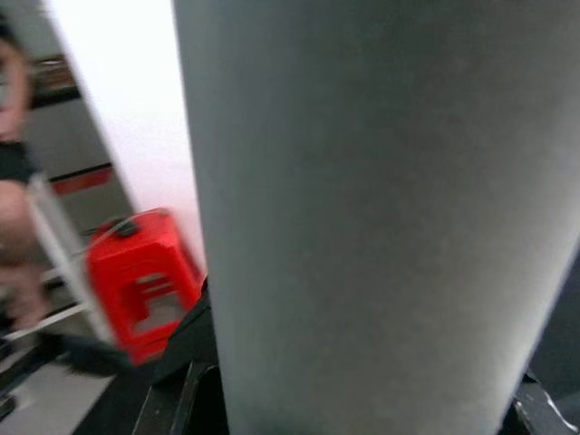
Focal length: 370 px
Camera-to-point at x=264, y=110 range?
a. 2.6 in
b. 8.1 in
c. 4.6 in
d. 1.5 in

d.

Are the camera and the point at x=470, y=178 separated by more than 0.7 in?
a. No
b. Yes

b.

Check whether the distance from the camera to the point at x=460, y=159 is below 0.6 in.
a. No
b. Yes

a.

What is the depth value of the point at x=223, y=104?
a. 2.5 in
b. 1.6 in
c. 1.0 in

b.

The point at x=470, y=178 from the point at x=314, y=187, distance?

0.6 in.

How far is the point at x=304, y=14 from me, looking through this camera?
a. 0.8 in
b. 3.9 in
c. 1.3 in
d. 2.3 in

c.

Is the point at x=395, y=152 in excess of 0.74 in from the lens?
a. Yes
b. No

a.

